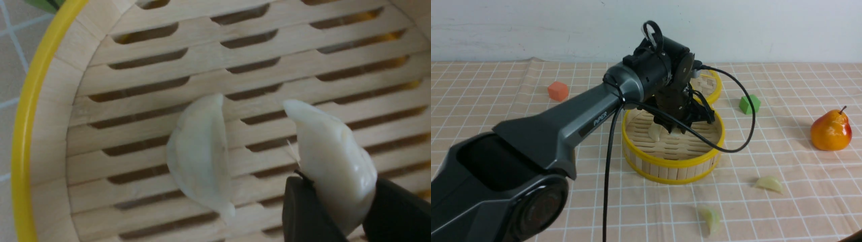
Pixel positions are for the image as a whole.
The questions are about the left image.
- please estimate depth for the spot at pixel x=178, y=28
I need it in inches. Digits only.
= 6.6
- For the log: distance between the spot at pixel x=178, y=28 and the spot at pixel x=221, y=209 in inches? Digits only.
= 3.9
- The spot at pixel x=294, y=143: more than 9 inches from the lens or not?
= No
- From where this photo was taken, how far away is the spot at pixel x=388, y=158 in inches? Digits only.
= 6.5
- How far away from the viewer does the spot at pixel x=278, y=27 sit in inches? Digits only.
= 6.6
